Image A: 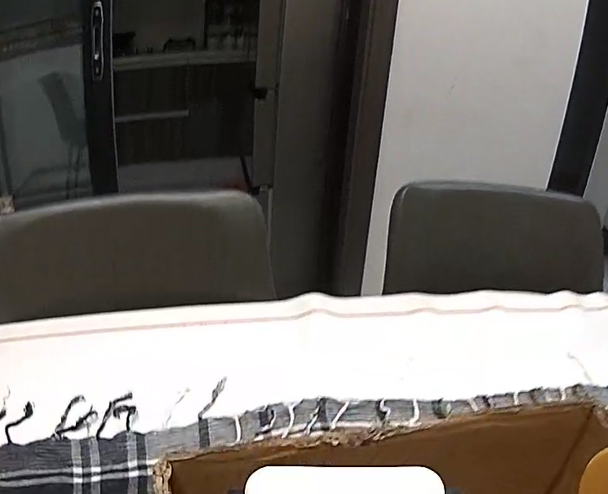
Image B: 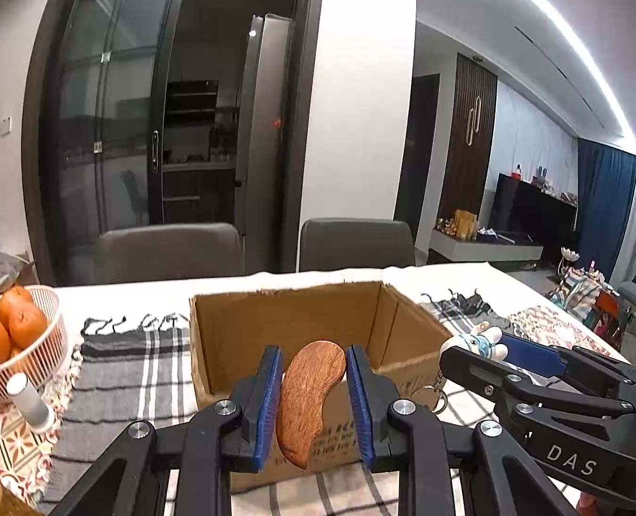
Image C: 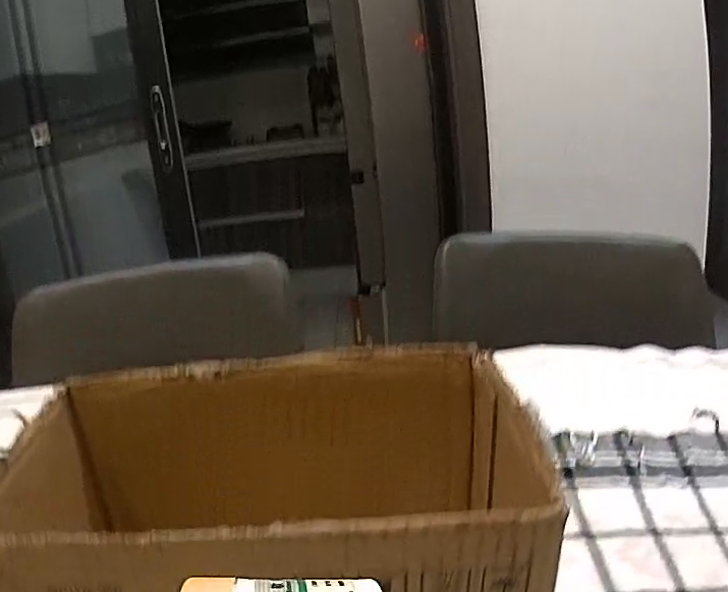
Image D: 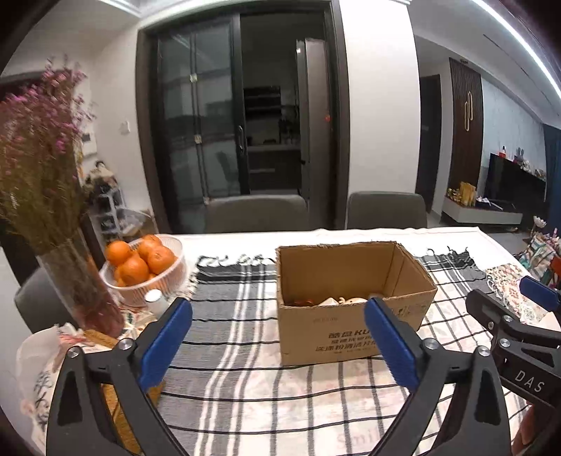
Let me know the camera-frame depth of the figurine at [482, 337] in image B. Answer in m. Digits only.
0.15
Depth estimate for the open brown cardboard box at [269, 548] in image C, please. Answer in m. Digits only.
0.19
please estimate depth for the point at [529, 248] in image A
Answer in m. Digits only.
0.68
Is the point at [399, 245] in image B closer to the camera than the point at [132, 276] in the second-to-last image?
Nope.
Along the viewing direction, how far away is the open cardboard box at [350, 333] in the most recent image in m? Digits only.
0.27
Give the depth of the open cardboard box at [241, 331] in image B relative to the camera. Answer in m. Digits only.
0.31
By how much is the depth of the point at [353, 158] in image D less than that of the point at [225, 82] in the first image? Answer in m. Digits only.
1.68
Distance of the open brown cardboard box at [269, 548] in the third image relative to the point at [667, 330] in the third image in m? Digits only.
0.69
